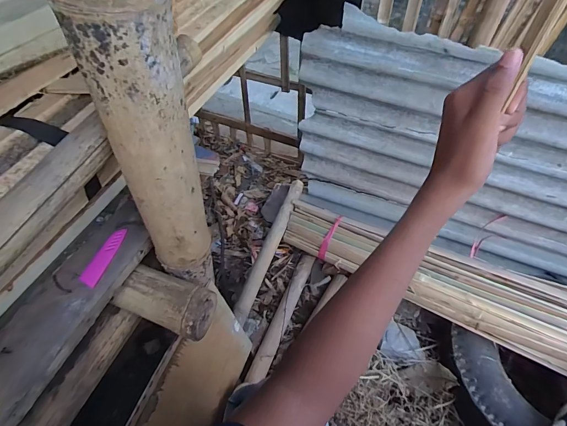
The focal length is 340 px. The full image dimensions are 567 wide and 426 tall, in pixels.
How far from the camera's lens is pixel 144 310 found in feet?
1.661

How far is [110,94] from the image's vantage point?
0.289 m

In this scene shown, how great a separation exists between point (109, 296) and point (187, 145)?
0.261m

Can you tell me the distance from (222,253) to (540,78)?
0.971 m

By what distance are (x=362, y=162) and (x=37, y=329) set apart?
2.936ft

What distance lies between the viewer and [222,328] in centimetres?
70.8

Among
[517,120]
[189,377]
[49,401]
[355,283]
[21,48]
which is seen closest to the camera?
[517,120]

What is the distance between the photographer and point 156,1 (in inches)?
9.88

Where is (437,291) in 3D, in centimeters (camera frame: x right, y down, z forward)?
(40.8, 20.7, 89.2)

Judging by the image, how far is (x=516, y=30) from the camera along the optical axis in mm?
872

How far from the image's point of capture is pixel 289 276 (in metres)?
1.097

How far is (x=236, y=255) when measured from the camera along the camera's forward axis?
3.774 ft

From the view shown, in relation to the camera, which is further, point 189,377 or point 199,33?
point 189,377

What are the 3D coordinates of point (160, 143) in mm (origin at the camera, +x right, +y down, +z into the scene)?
(-125, -70, 339)

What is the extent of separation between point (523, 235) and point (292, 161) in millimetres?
877

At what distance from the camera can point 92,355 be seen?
1.674ft

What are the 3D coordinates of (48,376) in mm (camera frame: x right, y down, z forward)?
(-285, 198, 408)

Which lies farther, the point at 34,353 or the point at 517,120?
the point at 34,353

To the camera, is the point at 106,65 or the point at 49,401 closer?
the point at 106,65

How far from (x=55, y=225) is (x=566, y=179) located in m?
1.079

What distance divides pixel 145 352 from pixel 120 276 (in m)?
0.533

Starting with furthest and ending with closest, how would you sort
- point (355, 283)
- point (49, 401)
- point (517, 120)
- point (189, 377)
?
point (189, 377) → point (49, 401) → point (355, 283) → point (517, 120)

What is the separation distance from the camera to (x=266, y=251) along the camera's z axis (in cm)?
100.5
